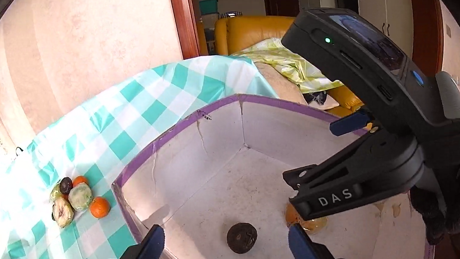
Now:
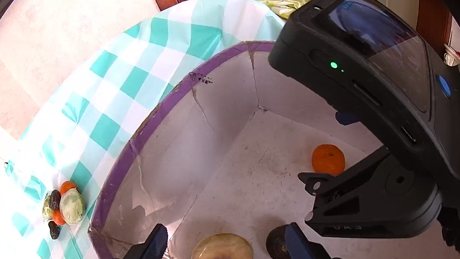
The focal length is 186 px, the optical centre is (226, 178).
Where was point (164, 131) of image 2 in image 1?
[175, 143]
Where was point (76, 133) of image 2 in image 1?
[98, 140]
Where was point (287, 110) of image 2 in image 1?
[265, 148]
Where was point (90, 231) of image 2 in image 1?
[113, 185]
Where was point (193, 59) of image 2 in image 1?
[202, 102]
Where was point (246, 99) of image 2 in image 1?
[234, 137]
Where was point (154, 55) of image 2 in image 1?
[173, 94]
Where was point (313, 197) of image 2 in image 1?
[275, 208]
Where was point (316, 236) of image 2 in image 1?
[274, 236]
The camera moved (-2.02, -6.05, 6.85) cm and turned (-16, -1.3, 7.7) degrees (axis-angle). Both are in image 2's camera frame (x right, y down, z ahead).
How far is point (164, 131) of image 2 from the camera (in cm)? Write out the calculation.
In image 1: (175, 143)
Lens distortion: small
With the camera's turn undone = (175, 143) rotated by (16, 1.3, -7.7) degrees = (167, 93)
Parallax in y = 93 - 131 = -38 px
Pixels from centre = 93 - 178 = -85 px
Depth = (focal length * move down - pixels from centre * move ahead) / parallax = (186 * (-6.05) - (-85) * 6.85) / (-38) = (-1125.3 - (-582.25)) / (-38) = -543.05 / (-38) = 14.3 cm
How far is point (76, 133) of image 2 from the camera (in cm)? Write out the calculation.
In image 1: (98, 140)
Lens distortion: too large to triangulate
Depth by eye ~ 28.9 cm
